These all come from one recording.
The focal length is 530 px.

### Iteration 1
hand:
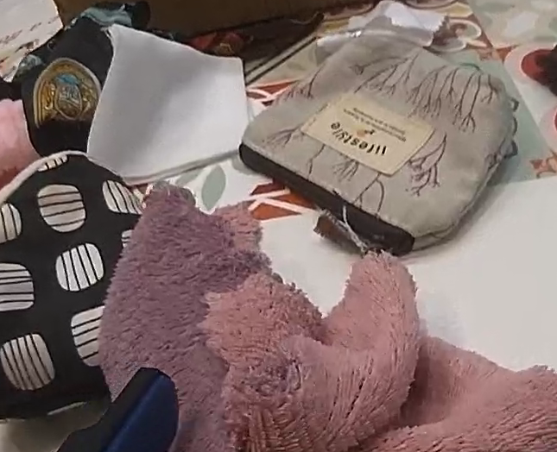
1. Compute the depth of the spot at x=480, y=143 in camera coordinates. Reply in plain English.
6.8 inches, roughly.

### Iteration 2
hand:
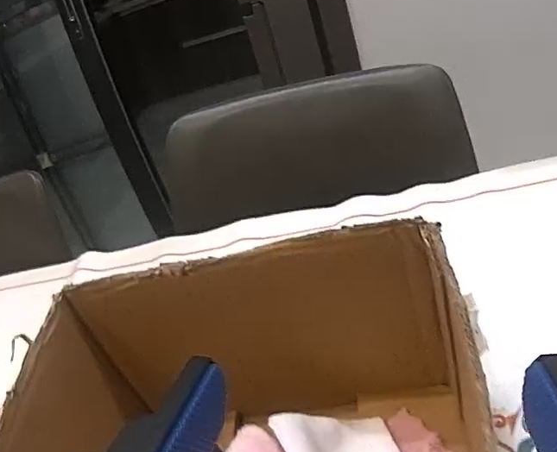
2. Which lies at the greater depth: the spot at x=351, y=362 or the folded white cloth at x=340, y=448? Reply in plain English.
The spot at x=351, y=362 is farther.
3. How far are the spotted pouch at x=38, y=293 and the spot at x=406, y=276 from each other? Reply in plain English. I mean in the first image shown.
That's roughly 4.4 inches.
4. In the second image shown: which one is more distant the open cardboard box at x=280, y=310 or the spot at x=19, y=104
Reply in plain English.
The spot at x=19, y=104 lies farther out.

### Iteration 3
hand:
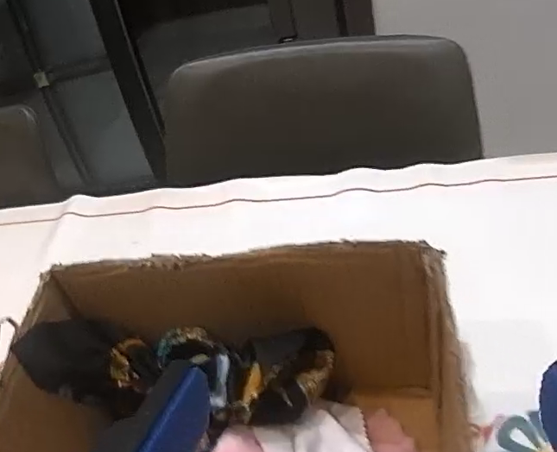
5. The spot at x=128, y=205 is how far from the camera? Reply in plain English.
Looks like 24.4 inches.
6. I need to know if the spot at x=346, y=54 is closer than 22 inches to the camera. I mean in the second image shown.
no
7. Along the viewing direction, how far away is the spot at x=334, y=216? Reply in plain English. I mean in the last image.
Somewhere near 20.6 inches.
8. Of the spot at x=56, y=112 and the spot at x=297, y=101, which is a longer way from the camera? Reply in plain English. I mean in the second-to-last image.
The spot at x=56, y=112 sits farther back.
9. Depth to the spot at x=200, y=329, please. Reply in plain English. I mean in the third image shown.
That's 12.7 inches.
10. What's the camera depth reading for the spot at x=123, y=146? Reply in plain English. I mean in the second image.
63.6 inches, roughly.
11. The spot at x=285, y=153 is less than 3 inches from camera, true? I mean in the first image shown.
no
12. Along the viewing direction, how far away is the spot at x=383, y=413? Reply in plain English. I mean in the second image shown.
It's roughly 13.2 inches from the lens.
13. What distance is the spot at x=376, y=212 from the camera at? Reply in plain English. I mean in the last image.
That's 20.2 inches.
